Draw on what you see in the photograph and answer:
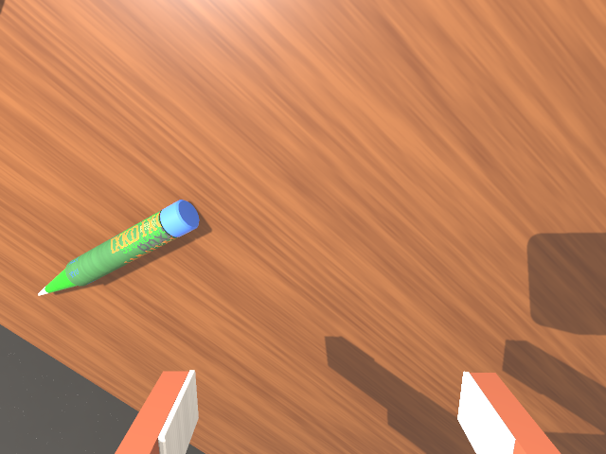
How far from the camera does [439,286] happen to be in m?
0.23

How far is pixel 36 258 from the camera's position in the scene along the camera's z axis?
256 mm

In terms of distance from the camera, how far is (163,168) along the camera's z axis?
213 millimetres

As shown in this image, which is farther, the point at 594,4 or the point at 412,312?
the point at 412,312

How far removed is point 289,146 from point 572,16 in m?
0.14

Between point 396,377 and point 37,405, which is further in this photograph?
point 37,405

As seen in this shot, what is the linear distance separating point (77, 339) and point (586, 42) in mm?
362

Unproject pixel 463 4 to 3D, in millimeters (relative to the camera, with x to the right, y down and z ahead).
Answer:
(69, -96, 160)

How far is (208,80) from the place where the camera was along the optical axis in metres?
0.19

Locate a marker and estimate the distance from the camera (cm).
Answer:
(127,246), 21.8 cm

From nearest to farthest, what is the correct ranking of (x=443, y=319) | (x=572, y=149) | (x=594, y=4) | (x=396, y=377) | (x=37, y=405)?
(x=594, y=4), (x=572, y=149), (x=443, y=319), (x=396, y=377), (x=37, y=405)

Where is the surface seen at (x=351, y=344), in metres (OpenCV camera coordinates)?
(0.033, 0.080, 0.255)

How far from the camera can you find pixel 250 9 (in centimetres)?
17.1

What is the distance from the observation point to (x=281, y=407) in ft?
0.96

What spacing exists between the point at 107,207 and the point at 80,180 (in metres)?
0.02

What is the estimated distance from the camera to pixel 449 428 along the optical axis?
0.28 meters

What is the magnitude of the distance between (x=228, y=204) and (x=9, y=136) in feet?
0.43

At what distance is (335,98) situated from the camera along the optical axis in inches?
7.25
